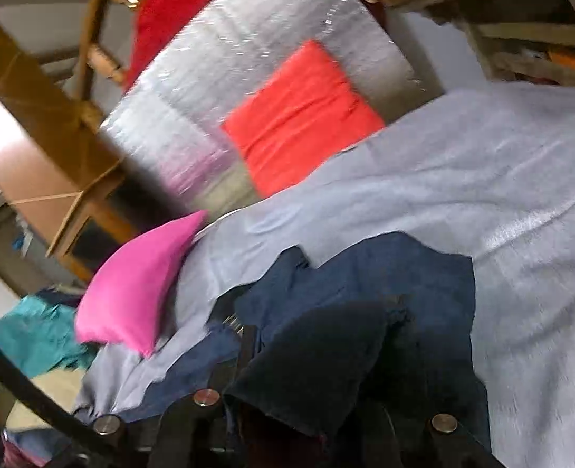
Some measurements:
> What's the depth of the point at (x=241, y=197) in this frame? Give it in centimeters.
Around 121.0 cm
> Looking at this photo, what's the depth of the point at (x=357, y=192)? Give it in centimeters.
Around 55.2 cm
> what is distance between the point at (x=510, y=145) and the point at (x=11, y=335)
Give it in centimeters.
Around 139.3 cm
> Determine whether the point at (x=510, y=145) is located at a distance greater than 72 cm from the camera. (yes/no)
No
